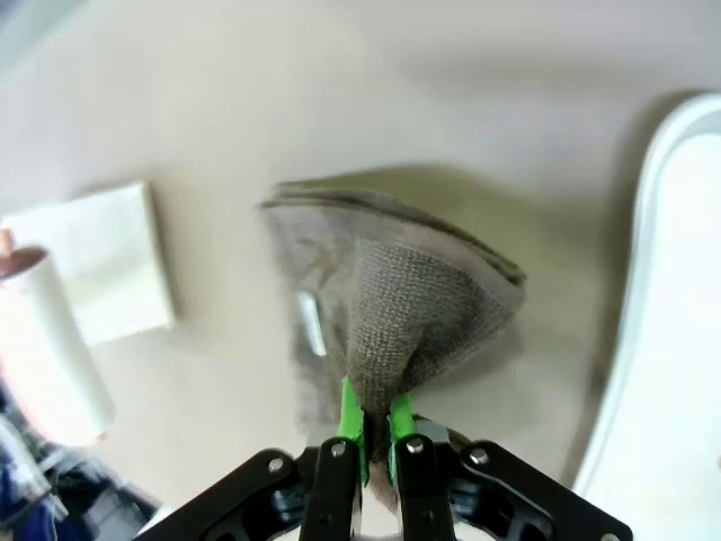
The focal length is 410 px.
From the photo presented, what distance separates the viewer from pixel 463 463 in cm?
9.5

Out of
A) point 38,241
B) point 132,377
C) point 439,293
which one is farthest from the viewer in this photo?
point 132,377

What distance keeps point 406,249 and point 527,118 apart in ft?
0.319

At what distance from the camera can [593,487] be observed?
20.0cm

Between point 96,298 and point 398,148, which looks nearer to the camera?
point 398,148

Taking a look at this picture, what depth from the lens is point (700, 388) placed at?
159 millimetres

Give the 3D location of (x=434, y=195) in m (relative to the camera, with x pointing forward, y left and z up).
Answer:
(0.186, -0.034, 0.038)

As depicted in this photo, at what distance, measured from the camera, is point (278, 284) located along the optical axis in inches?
9.41

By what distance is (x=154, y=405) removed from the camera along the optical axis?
35.4 cm

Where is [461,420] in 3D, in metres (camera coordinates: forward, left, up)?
(0.224, -0.058, -0.083)

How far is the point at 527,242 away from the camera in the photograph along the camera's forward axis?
0.582 feet

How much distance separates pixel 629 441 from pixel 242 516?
209mm

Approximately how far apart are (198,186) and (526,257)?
0.191 meters

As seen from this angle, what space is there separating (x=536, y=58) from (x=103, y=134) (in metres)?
0.292

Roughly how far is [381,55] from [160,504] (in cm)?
57.9

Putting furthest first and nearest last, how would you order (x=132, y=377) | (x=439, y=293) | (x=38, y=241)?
(x=132, y=377) → (x=38, y=241) → (x=439, y=293)

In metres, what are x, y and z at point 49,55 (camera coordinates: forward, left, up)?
(0.254, 0.284, 0.202)

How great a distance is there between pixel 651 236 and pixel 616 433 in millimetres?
111

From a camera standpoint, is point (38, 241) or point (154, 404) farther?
point (154, 404)

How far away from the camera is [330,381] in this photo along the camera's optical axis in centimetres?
24.4

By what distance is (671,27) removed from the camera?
4.56 inches

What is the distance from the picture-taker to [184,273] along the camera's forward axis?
0.269 meters

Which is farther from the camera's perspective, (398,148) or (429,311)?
(398,148)
